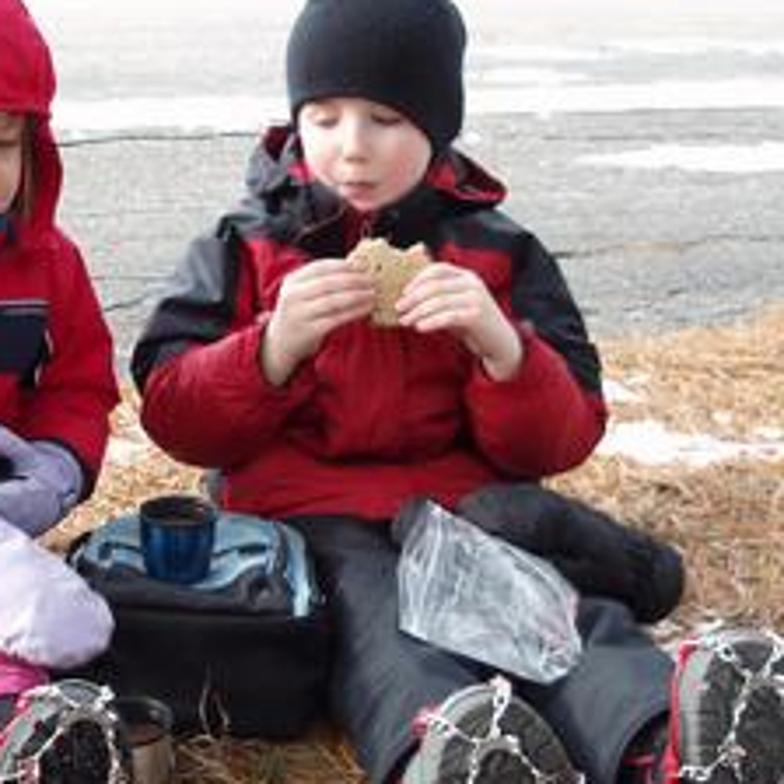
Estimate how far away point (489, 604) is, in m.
2.473
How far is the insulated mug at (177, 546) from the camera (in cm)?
256.6
